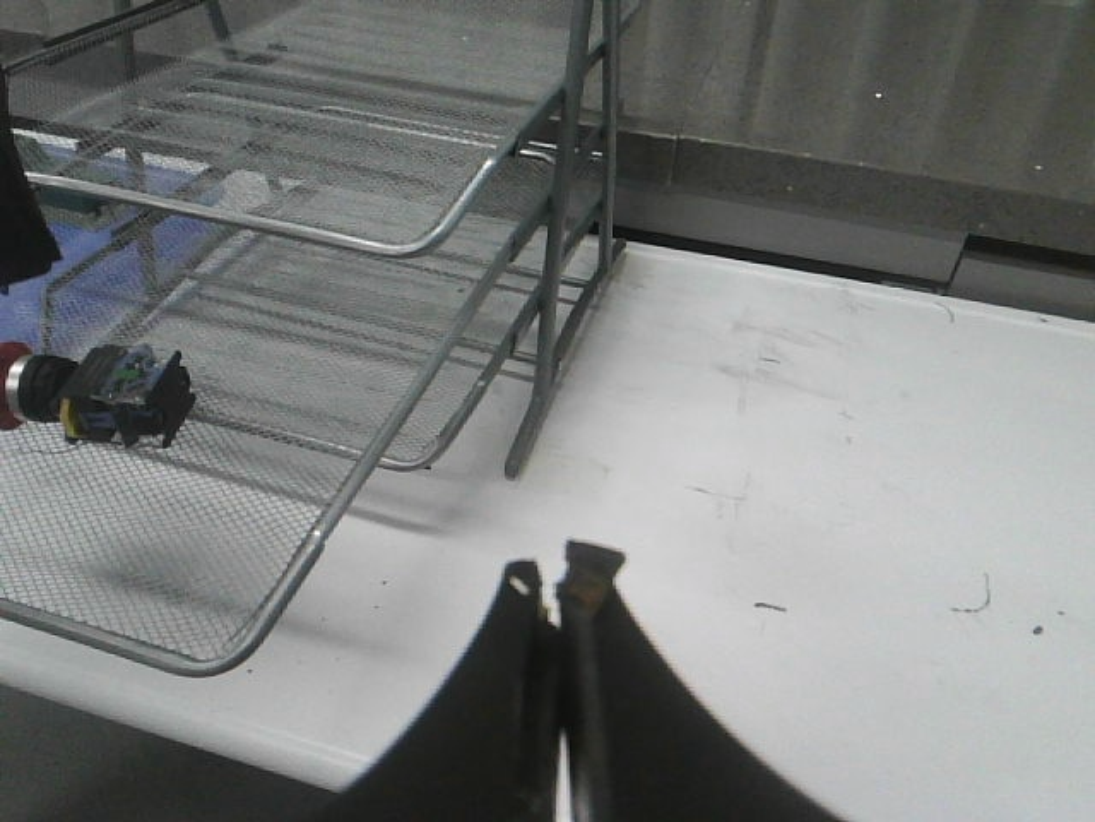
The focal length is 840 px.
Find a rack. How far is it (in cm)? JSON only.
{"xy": [348, 226], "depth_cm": 37.0}
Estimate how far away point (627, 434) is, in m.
0.516
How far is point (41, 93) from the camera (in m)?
0.444
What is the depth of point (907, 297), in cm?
65.3
